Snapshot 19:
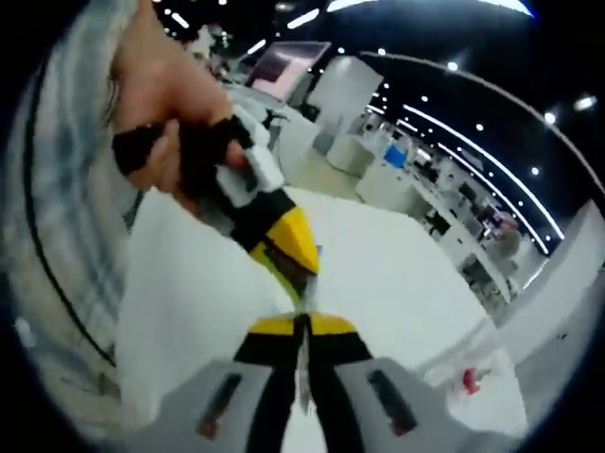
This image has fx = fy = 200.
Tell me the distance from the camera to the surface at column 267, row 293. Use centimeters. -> 27.5 cm
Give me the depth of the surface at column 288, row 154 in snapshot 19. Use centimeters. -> 198.1 cm
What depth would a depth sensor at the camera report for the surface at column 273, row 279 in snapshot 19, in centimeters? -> 29.9 cm
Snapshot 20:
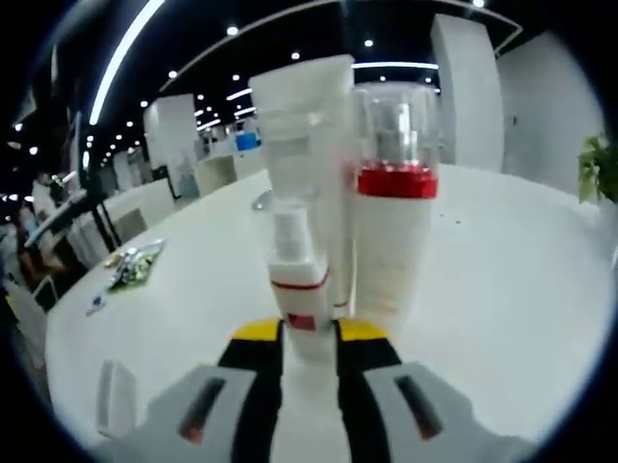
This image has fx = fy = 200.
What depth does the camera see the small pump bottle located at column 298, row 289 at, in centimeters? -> 9.4 cm
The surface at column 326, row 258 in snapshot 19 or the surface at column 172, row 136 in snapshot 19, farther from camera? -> The surface at column 326, row 258 in snapshot 19
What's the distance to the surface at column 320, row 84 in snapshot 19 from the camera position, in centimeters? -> 391.7 cm
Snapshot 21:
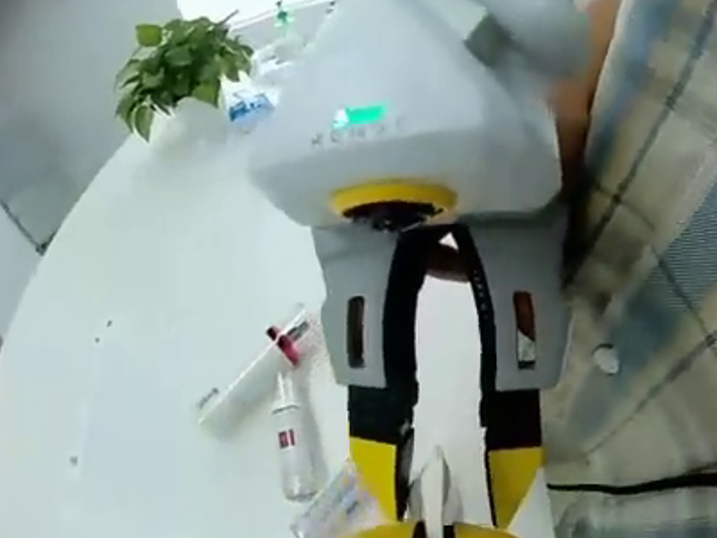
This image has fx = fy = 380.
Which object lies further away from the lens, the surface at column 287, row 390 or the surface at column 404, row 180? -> The surface at column 287, row 390
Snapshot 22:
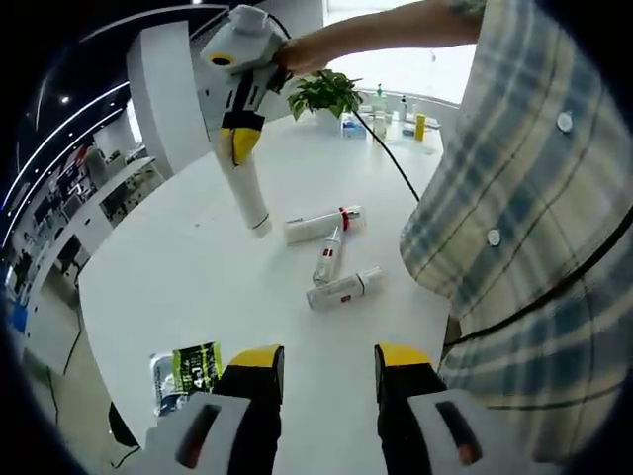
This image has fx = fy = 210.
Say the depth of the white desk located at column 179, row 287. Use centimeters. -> 34.2 cm
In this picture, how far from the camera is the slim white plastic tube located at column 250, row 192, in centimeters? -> 27.0 cm
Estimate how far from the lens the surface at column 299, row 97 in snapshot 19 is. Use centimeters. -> 457.0 cm
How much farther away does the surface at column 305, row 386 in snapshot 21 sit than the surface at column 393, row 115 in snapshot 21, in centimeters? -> 30.2 cm
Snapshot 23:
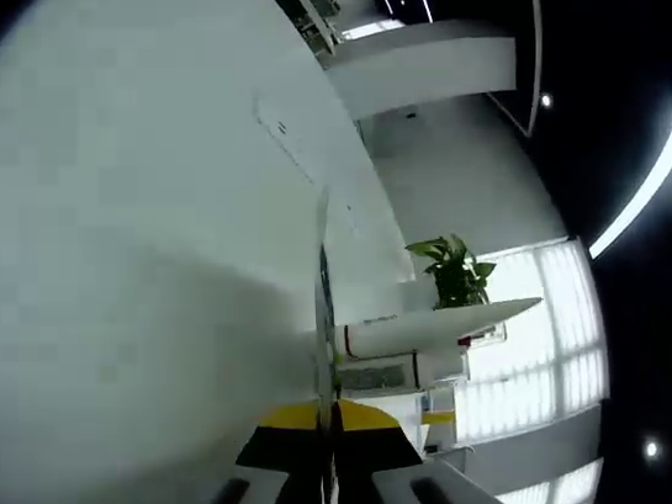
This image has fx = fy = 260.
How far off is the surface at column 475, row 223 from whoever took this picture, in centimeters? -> 229.7 cm
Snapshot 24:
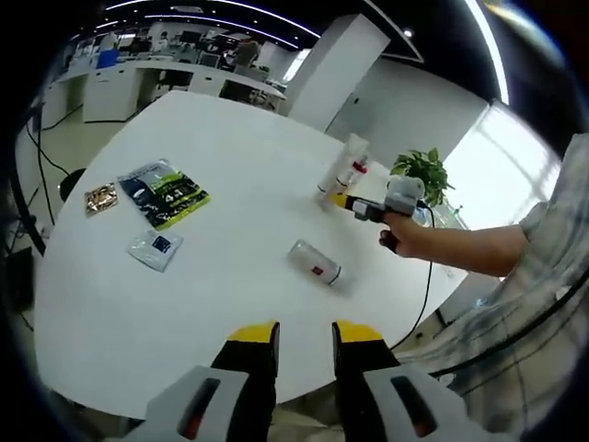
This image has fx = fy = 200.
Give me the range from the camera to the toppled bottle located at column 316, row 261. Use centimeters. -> 29.3 cm
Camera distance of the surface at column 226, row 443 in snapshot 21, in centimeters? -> 34.2 cm
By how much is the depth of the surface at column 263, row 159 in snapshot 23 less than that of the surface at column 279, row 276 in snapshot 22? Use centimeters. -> 13.6 cm
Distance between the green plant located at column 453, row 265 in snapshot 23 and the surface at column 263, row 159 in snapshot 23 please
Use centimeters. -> 84.2 cm
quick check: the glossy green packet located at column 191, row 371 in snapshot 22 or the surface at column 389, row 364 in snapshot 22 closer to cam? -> The surface at column 389, row 364 in snapshot 22
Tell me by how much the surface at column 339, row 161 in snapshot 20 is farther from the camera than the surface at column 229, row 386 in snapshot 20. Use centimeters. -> 4.5 cm
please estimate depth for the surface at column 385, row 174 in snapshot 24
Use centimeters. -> 127.6 cm
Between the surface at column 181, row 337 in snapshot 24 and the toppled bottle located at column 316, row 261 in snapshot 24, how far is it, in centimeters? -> 21.3 cm
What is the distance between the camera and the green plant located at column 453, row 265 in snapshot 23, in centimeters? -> 88.6 cm
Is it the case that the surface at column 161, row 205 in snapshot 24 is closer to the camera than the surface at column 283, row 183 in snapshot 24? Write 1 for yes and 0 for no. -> 1
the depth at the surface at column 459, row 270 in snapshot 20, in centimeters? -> 17.9 cm
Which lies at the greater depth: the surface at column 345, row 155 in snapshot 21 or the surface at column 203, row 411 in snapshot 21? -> The surface at column 203, row 411 in snapshot 21
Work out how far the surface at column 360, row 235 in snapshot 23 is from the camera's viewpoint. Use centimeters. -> 46.9 cm
